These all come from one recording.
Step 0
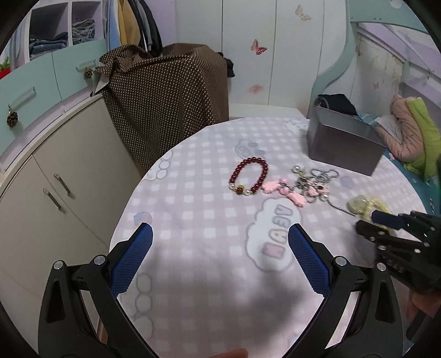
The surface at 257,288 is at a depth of 12.7 cm.
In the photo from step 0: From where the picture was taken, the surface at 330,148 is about 23.2 cm away.
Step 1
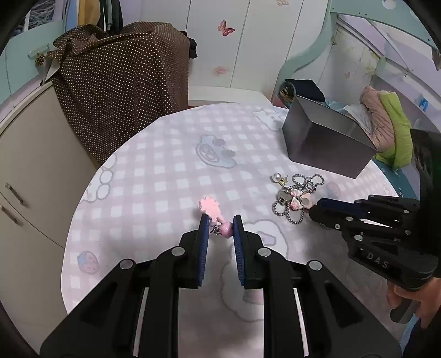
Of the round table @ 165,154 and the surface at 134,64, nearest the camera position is the round table @ 165,154.
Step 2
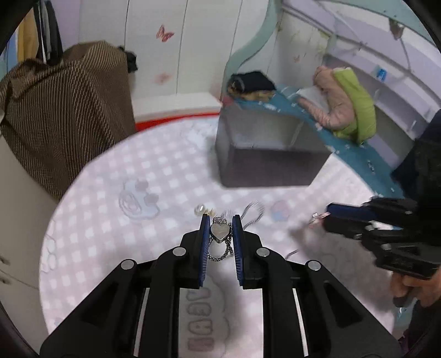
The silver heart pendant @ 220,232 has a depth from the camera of 12.0 cm.
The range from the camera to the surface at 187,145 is 25.9 cm.
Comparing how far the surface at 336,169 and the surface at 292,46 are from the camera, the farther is the surface at 292,46.
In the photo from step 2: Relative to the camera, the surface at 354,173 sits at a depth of 28.3 cm.
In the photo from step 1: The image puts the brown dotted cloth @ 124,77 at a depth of 41.8 cm.
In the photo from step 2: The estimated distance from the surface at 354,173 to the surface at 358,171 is 77.7 cm.
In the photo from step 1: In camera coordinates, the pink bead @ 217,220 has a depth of 12.9 cm.
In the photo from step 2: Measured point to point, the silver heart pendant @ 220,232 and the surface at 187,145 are 17.4 cm apart.
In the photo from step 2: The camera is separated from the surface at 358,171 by 80.2 cm.
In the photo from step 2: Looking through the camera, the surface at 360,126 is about 90.9 cm away.
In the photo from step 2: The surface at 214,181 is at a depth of 21.8 cm.
